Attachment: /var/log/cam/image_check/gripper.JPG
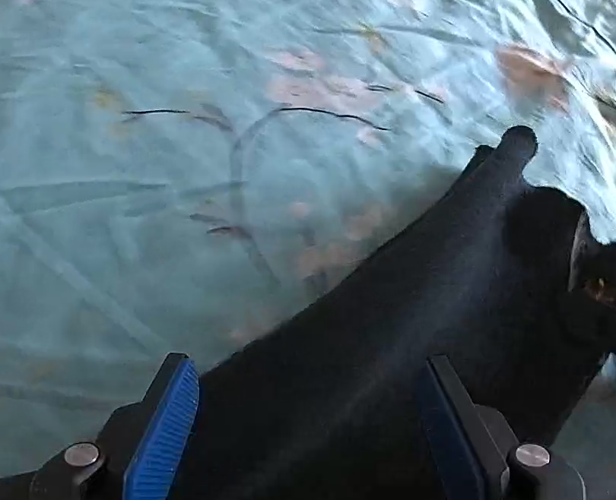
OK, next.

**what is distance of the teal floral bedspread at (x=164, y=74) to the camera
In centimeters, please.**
21.3

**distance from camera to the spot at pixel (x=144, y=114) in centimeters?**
20.2

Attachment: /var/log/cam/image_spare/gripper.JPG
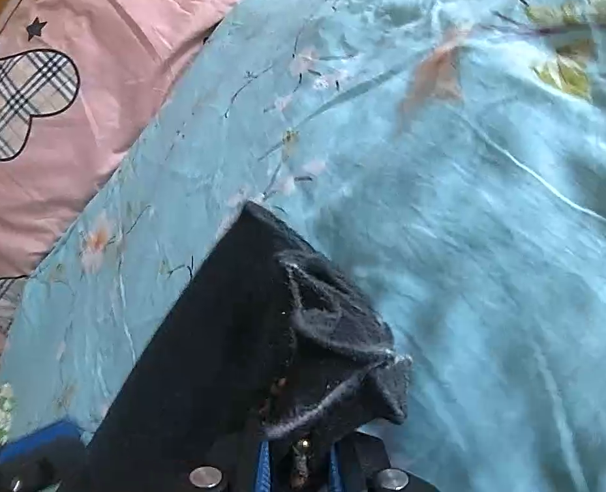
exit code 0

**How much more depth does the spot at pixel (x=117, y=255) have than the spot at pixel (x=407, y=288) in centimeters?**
30.5

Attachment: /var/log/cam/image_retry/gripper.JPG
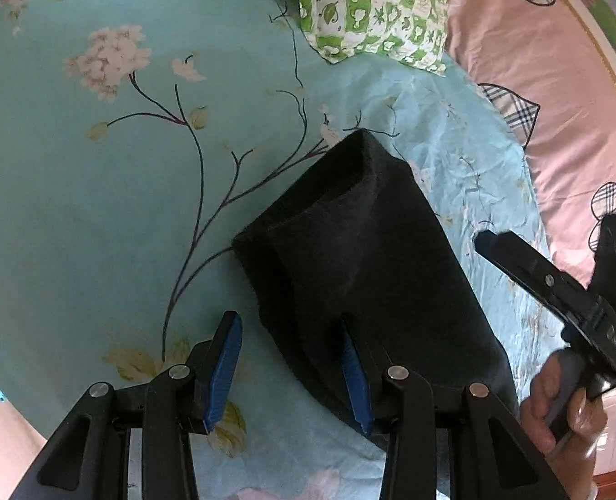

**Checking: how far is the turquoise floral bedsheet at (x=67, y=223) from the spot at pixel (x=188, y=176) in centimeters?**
6.6

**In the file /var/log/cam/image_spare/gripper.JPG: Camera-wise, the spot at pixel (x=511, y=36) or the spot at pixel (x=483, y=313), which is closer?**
spot at pixel (x=483, y=313)

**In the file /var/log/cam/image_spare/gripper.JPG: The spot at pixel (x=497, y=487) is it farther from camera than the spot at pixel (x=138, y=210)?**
no

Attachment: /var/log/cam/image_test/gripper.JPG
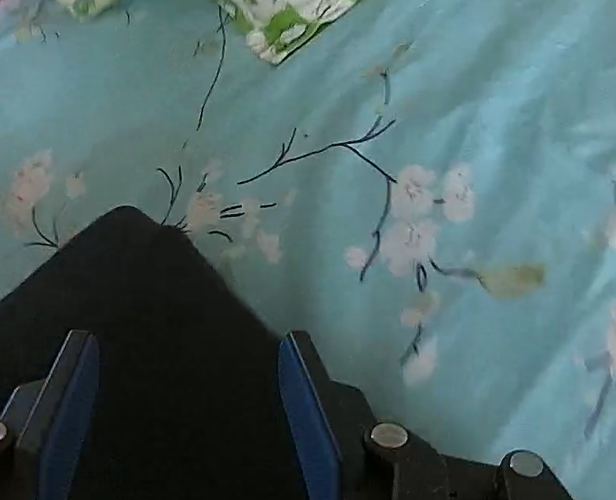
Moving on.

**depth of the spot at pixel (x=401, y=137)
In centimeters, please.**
22.6

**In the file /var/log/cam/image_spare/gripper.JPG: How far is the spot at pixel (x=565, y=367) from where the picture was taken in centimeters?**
7.9

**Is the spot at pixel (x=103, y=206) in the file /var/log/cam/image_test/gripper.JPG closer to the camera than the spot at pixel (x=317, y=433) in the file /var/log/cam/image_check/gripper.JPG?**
no

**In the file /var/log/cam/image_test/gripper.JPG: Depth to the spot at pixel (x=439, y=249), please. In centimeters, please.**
19.2

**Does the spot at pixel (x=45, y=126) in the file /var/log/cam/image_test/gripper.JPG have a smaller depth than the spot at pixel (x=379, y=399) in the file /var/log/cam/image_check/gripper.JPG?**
no

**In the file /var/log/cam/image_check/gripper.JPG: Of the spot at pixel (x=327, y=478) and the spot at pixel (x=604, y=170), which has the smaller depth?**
spot at pixel (x=327, y=478)

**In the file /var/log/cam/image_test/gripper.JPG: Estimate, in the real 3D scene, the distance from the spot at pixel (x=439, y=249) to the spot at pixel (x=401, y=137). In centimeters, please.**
6.3

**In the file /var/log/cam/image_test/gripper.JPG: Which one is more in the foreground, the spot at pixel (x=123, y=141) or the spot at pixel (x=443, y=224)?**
spot at pixel (x=443, y=224)

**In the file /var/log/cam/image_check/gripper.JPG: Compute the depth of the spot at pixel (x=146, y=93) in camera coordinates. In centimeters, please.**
20.6

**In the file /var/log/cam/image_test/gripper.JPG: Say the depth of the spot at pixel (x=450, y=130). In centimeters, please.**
21.7

